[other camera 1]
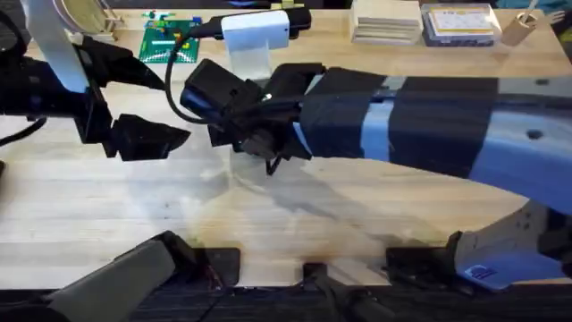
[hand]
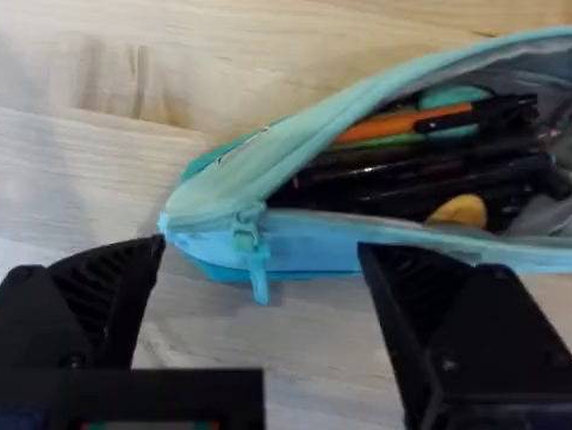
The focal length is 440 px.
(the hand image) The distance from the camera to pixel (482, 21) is 27.2 centimeters.
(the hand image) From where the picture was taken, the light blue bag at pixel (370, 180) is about 23.7 centimeters away.
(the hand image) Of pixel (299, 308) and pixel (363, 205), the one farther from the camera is pixel (299, 308).
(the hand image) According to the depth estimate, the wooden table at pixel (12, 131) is 26.7 centimeters from the camera.
